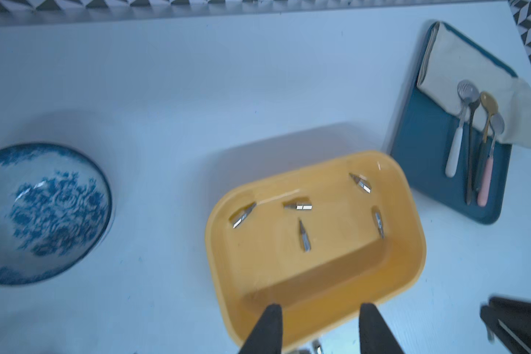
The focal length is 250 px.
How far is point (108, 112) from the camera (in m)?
0.30
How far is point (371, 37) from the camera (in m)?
0.45
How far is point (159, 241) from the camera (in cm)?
28.6
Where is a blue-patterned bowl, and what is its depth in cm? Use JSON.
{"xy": [28, 204], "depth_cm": 24.7}
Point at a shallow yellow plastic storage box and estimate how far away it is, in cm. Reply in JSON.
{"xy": [355, 268], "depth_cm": 33.7}
